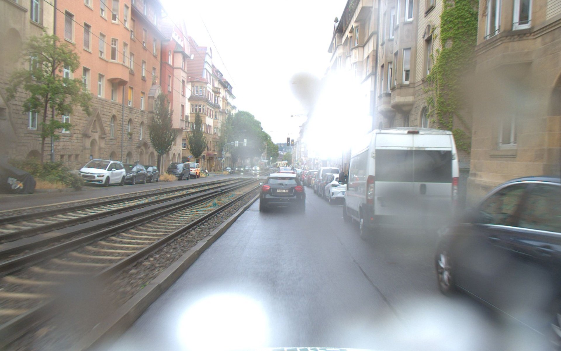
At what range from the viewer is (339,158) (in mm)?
60812

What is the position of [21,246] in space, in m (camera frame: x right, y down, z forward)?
(-4.50, 1.20, 8.03)

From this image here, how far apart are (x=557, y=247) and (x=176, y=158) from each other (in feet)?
223

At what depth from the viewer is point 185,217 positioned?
53.0 feet

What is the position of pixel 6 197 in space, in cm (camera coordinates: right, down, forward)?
(-1184, 102, 2007)

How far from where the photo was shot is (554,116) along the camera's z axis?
12.1 meters

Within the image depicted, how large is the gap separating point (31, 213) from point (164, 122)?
35.2 meters

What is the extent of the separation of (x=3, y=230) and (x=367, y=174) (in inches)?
338

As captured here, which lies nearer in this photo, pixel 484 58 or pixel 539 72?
pixel 539 72

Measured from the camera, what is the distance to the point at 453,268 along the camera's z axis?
238 inches

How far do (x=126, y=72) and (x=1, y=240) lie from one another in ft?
123

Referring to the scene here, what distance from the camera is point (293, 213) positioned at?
18.2 metres

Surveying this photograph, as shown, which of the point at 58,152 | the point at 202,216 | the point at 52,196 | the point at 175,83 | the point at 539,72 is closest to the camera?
the point at 539,72

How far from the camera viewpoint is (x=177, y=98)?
66.3 meters

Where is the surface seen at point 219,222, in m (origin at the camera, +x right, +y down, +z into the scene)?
(-1.91, 1.40, 13.86)

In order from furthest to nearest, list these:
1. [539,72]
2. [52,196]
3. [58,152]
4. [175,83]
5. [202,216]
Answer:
[175,83] > [58,152] > [52,196] > [202,216] > [539,72]

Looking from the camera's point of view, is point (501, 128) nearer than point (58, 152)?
Yes

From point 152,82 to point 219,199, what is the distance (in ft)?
109

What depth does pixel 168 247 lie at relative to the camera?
9313 mm

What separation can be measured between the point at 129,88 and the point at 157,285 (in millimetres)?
45255

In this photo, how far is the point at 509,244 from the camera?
4601 millimetres

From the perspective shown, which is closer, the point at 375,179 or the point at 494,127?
the point at 375,179

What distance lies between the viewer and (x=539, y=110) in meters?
12.9
